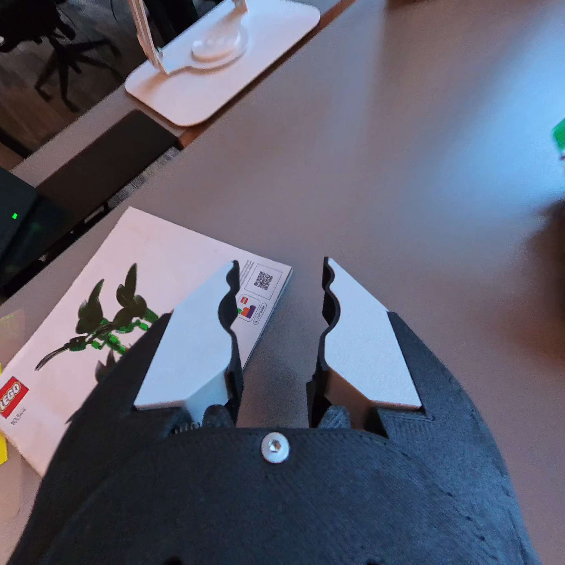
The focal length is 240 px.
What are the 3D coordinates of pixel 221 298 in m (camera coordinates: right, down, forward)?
(-0.026, 0.007, 0.100)

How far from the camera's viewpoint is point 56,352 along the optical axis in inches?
7.44

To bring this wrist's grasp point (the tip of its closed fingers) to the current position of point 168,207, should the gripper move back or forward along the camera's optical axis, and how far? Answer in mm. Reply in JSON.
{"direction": "forward", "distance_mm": 70}

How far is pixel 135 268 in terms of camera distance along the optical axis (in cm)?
20.4

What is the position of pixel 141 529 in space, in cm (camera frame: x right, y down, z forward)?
(-2.4, 4.2, 4.0)

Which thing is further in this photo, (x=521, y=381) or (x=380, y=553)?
(x=521, y=381)

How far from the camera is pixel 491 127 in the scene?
189 mm

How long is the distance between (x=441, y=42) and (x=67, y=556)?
391mm

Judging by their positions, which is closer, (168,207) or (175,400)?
(175,400)

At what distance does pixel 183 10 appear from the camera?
131.2 centimetres

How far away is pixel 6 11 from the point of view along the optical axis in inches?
51.59

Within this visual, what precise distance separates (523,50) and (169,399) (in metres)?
0.370

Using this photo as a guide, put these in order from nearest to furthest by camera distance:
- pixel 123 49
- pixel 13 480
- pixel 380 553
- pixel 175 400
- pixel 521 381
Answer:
pixel 380 553, pixel 175 400, pixel 521 381, pixel 13 480, pixel 123 49

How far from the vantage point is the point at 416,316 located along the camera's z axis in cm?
15.1

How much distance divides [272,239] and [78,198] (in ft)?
0.733

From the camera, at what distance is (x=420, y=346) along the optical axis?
7.8 cm

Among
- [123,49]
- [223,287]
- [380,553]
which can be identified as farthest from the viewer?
[123,49]

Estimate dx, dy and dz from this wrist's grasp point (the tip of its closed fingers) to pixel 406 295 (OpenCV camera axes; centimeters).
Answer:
(8.2, 2.3, 0.4)

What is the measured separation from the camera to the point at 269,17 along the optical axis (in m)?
0.300

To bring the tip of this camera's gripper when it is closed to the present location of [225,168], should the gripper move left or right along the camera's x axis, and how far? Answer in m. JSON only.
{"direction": "left", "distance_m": 0.054}

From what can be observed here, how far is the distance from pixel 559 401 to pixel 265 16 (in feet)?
1.543

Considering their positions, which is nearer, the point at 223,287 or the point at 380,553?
the point at 380,553

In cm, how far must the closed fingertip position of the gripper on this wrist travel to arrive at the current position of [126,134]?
27.0

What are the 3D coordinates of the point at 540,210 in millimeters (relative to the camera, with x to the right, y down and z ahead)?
(174, -49, 160)

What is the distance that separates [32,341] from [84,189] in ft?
0.526

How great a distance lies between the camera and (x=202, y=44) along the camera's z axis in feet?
0.956

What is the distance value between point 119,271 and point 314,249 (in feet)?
0.555
